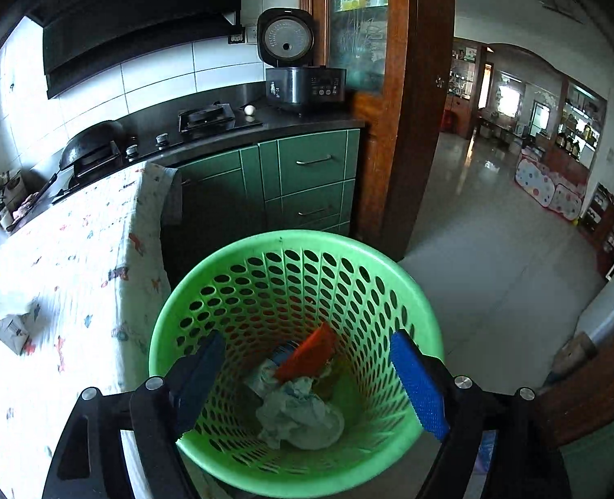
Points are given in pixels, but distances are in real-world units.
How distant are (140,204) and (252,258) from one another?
10.22 inches

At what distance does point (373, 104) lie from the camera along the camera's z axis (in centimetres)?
79.5

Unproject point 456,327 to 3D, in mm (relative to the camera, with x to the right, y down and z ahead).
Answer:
(727, 364, 1017)

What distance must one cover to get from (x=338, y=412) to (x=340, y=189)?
82.8cm

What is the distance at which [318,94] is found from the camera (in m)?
0.78

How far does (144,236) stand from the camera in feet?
1.12

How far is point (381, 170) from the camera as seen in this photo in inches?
35.78

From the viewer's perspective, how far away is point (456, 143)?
3.42 metres

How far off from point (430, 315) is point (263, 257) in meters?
0.20

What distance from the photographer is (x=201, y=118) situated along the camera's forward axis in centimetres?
76.0

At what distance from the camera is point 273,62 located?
85.4 centimetres

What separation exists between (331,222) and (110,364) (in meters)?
0.99

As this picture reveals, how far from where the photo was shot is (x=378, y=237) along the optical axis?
43.17 inches

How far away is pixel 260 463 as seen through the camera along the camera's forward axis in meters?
0.15

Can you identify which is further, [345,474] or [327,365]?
[327,365]

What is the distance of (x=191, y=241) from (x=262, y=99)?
785 mm

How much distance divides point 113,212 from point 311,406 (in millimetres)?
453

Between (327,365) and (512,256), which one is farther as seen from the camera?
(512,256)

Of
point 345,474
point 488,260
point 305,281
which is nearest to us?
point 345,474

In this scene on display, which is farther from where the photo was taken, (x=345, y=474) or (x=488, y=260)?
(x=488, y=260)

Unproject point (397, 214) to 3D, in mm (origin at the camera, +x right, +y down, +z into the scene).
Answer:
(403, -160, 1064)

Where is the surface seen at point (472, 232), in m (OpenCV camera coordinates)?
(1.244, -0.147, 1.588)

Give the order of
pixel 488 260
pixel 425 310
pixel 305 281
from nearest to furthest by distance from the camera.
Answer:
1. pixel 425 310
2. pixel 305 281
3. pixel 488 260
